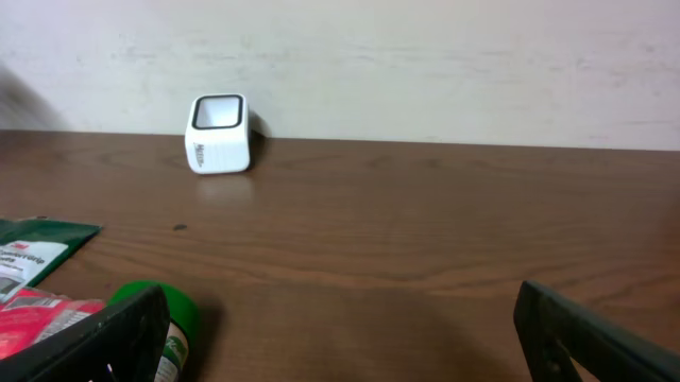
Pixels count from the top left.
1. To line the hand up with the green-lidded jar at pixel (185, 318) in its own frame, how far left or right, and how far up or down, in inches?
left 4.1 in / down 4.3 in
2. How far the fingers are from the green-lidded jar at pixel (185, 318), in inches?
7.3 in
